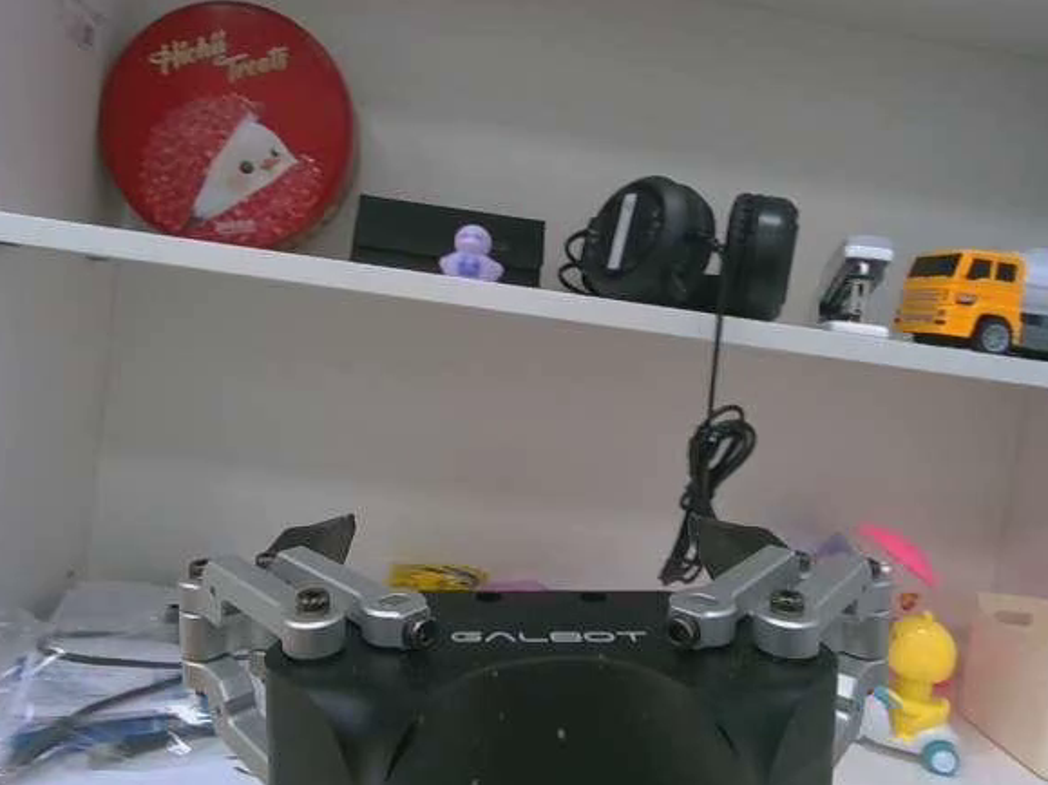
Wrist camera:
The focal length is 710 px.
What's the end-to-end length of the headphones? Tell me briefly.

Looks like 5.9 in.

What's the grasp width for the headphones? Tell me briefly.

roughly 3.3 in

